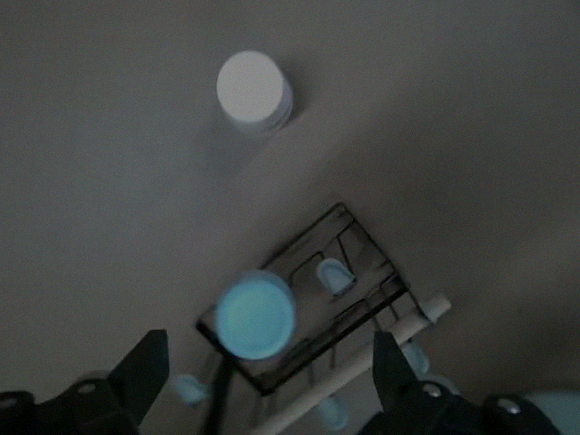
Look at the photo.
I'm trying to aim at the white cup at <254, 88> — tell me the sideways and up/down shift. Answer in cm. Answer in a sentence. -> Move 2.6 cm to the left and 14.4 cm up to align with the white cup at <254, 88>.
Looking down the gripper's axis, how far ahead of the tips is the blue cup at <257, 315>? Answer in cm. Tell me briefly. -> Estimated 8.8 cm.
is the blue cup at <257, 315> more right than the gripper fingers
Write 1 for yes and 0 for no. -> 0
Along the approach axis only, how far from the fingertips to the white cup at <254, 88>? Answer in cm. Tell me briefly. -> 15.7 cm along the approach axis.
